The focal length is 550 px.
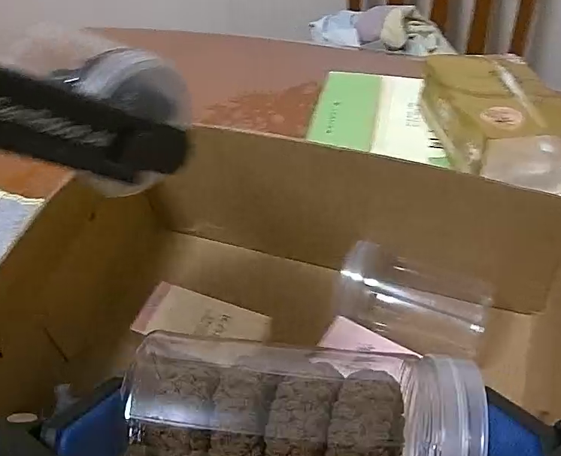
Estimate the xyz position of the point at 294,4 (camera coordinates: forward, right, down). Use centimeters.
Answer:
(116.1, 2.7, -49.1)

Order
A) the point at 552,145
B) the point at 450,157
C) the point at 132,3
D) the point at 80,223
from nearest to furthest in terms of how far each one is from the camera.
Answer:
the point at 80,223 < the point at 552,145 < the point at 450,157 < the point at 132,3

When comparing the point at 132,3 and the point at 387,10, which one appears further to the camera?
the point at 132,3

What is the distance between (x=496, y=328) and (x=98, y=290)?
0.260 metres

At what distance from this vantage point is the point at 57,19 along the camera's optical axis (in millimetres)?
1411

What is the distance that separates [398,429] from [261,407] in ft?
0.096

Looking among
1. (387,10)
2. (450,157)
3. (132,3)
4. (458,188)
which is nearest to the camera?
(458,188)

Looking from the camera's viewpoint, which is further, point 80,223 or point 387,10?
point 387,10

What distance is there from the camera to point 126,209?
14.50 inches

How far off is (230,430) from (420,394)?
42mm

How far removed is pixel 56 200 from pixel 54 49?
0.114 metres

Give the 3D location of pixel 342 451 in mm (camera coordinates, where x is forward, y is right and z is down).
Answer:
(108, 13, 46)

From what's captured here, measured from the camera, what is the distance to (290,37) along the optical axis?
122.2 cm

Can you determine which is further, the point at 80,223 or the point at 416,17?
the point at 416,17

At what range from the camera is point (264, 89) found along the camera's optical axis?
551mm

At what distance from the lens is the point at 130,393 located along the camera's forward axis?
118 mm

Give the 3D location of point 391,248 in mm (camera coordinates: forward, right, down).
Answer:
(336, 67, 12)

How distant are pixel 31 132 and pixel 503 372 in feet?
0.978

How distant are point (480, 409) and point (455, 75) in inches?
13.79

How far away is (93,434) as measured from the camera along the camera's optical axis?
0.108 metres

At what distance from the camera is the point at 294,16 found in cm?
118.1

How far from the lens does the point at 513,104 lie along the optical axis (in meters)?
0.369

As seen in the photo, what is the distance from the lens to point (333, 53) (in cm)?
59.1
